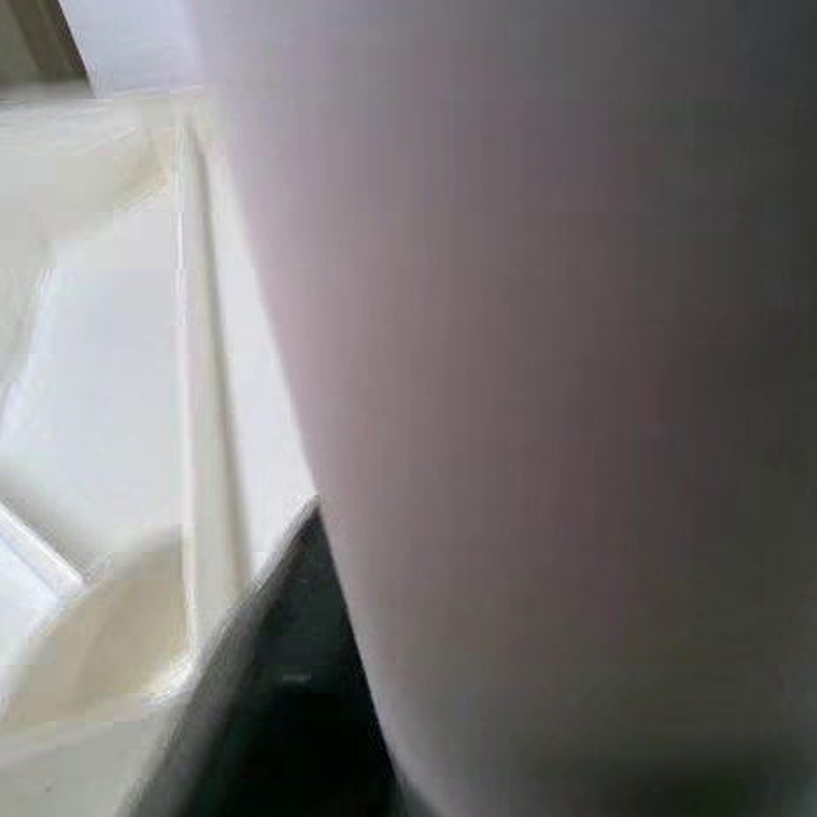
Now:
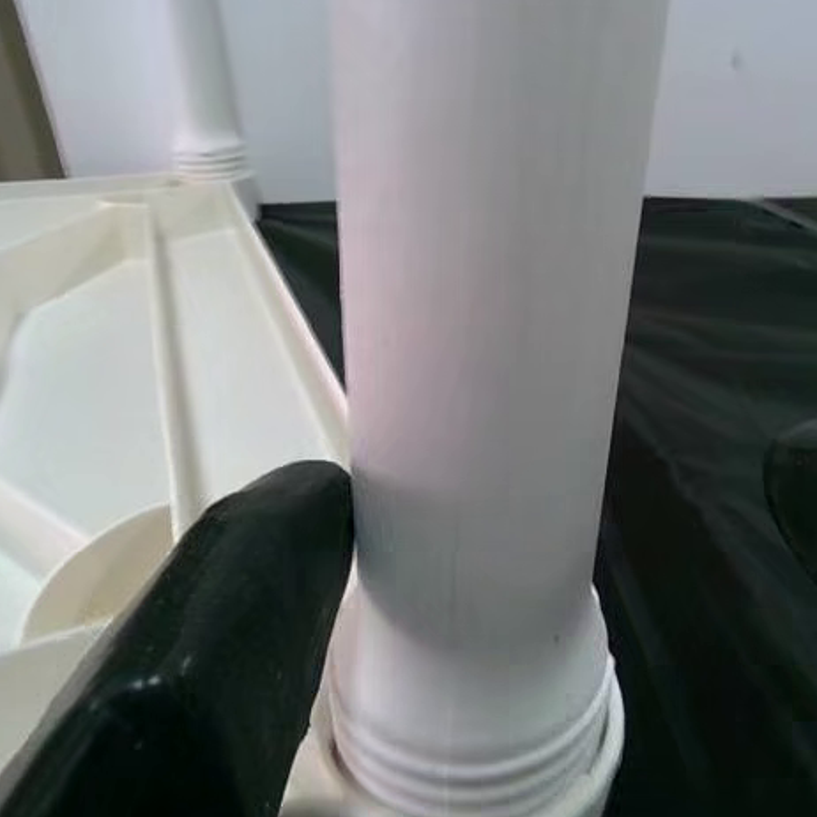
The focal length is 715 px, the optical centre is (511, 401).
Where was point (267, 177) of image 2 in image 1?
hidden
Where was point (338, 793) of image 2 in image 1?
out of view
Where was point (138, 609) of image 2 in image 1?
on the gripper
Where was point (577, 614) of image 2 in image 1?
on the gripper
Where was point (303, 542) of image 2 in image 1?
on the gripper
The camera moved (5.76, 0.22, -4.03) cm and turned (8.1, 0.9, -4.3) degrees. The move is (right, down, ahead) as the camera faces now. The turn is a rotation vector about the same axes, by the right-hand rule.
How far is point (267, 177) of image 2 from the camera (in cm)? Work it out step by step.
In image 1: hidden, so can't triangulate
Estimated depth ~ 49.8 cm
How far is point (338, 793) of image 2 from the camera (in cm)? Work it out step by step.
In image 1: out of view, so can't triangulate
Estimated depth ~ 9.4 cm
